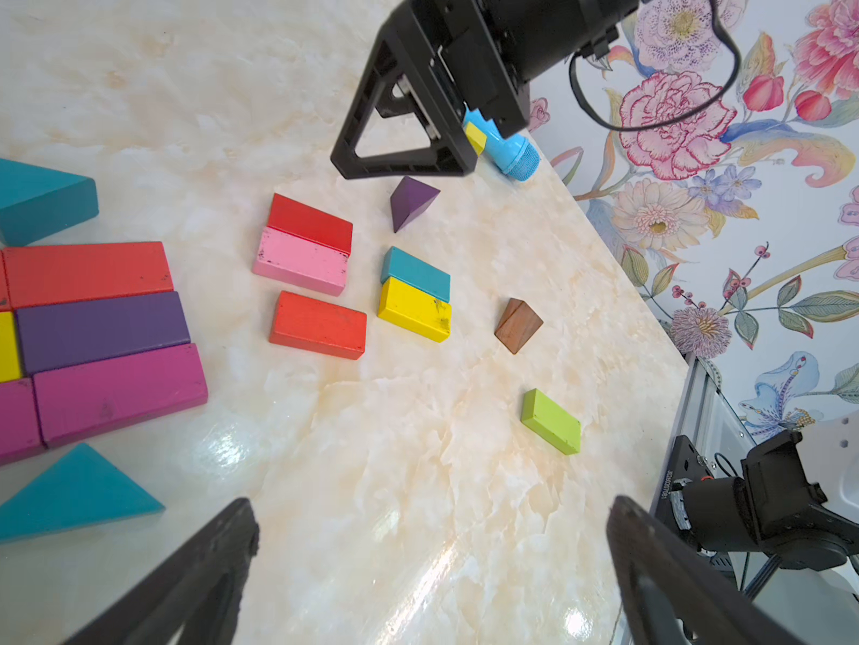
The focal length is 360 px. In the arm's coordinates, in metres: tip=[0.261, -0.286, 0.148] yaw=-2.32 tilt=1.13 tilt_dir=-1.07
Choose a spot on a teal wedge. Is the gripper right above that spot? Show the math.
Teal wedge: pixel (8, 192)
Spot straight below the gripper: (291, 540)
Offset right in the picture ~ -0.158 m
Offset up in the picture ~ 0.123 m
Picture right, in the arm's axes = (cos(yaw), sin(yaw)) = (cos(-2.32), sin(-2.32)) = (-0.681, -0.732)
Picture up, in the arm's axes = (-sin(yaw), cos(yaw)) = (0.732, -0.681)
Move = offset right * picture right + offset up * picture up = -0.158 * (-0.681, -0.732) + 0.123 * (0.732, -0.681) = (0.198, 0.032) m
New position = tip + move = (0.261, -0.286) + (0.198, 0.032) = (0.459, -0.254) m
Distance to move = sqrt(0.198**2 + 0.032**2) = 0.201 m
Lined up (within 0.02 m)? 0.201 >= 0.02, so no
